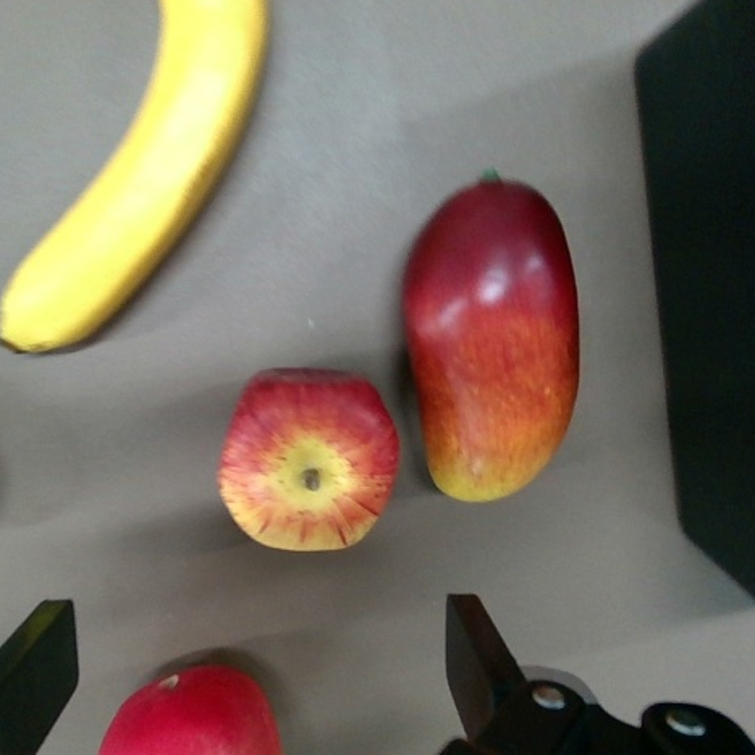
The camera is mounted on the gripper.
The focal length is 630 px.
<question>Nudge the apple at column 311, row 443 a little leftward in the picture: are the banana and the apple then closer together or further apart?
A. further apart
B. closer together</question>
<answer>B</answer>
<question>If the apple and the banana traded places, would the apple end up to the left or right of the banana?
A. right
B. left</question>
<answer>B</answer>
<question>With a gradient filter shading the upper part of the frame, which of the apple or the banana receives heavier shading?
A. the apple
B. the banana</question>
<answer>B</answer>
